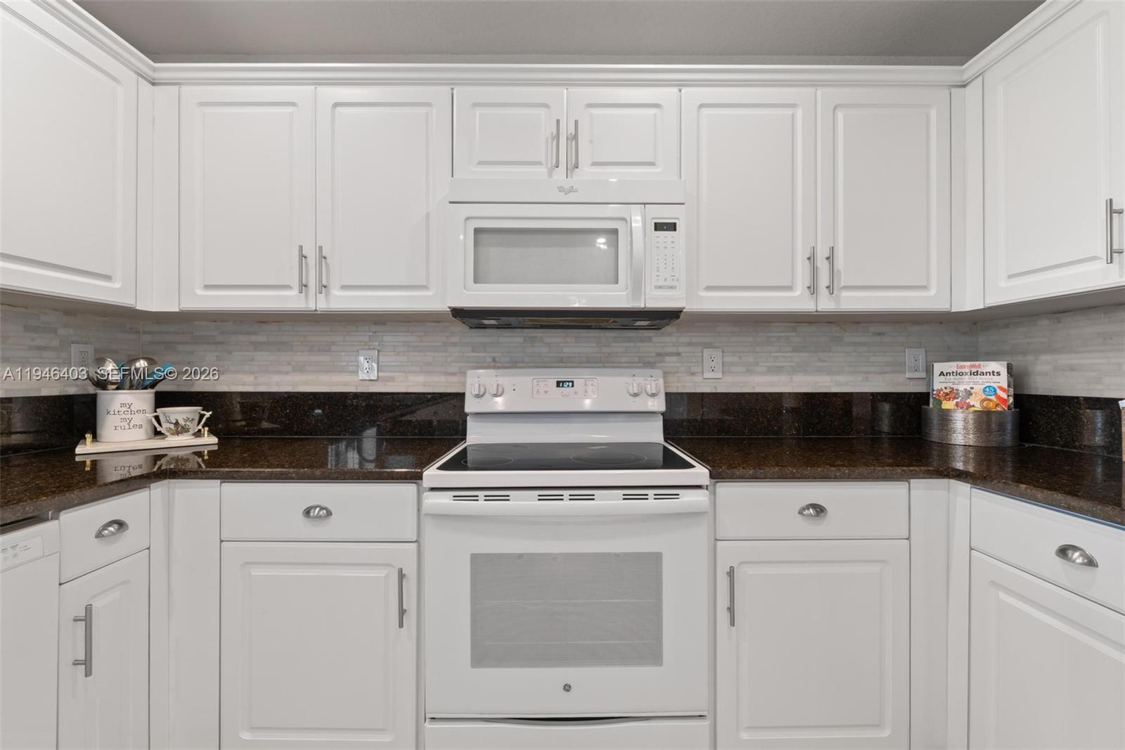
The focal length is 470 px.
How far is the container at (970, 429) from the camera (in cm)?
173.5
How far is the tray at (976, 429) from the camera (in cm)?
173.5
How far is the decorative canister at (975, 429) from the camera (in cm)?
173.5
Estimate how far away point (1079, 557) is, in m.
0.948
